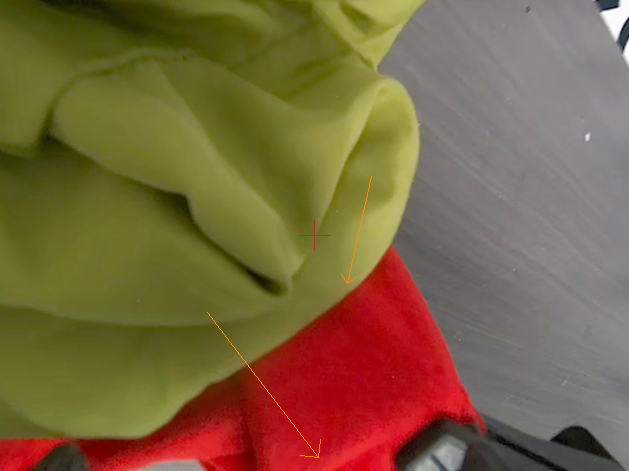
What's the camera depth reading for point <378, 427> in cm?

12.0cm

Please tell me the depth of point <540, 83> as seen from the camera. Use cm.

43.0cm

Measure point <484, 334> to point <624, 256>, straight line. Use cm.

30.4cm

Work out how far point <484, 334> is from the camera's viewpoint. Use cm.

40.2cm

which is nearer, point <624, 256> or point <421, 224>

Point <421, 224>

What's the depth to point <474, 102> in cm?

36.2cm

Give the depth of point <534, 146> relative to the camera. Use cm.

43.2cm

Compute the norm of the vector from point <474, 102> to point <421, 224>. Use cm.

9.5cm

